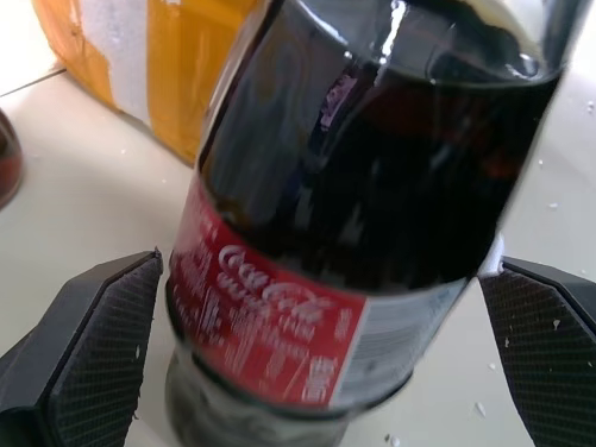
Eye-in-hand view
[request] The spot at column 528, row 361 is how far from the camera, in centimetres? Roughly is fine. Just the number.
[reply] 8
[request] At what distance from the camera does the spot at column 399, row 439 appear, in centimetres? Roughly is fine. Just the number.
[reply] 15
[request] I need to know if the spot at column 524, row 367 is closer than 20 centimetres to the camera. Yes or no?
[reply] yes
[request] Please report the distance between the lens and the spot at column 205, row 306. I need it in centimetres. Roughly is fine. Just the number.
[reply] 9
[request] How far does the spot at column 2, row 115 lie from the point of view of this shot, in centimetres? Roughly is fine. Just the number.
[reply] 17
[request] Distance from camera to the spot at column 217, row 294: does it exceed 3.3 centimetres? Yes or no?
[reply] yes
